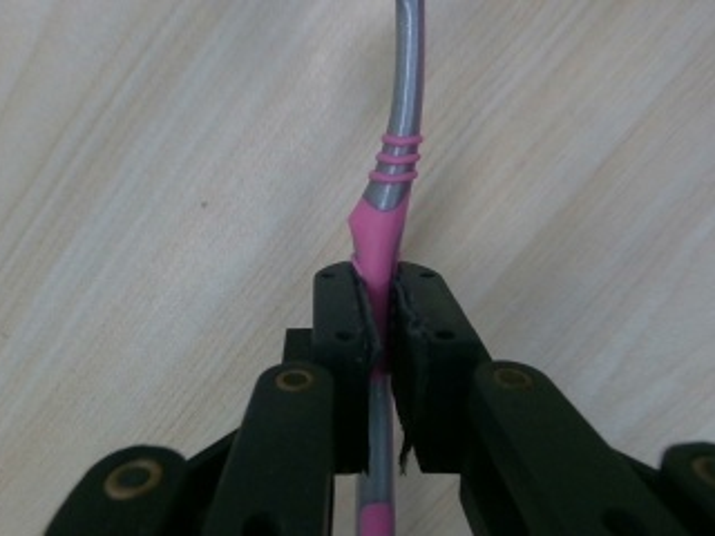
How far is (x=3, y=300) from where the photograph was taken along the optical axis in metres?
0.143

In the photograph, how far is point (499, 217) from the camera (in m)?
0.129

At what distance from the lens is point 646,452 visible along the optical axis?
0.439 feet

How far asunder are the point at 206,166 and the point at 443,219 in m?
0.067

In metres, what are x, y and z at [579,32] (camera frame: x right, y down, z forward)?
(0.055, -0.059, 0.123)

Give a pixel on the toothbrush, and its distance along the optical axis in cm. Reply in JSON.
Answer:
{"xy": [387, 211], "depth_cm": 9.2}

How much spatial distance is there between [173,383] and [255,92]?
87 mm

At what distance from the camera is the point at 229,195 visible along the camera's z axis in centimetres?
13.4

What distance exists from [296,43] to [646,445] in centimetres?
14.3

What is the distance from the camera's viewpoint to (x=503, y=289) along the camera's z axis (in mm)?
132

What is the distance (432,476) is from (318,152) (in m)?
0.095

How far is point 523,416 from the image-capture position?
0.208 feet

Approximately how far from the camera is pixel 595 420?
13.4cm

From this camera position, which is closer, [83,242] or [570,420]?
[570,420]

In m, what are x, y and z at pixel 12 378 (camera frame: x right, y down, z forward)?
(-0.108, 0.035, 0.146)

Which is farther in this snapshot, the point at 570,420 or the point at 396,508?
the point at 396,508

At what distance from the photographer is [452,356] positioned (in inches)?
2.99
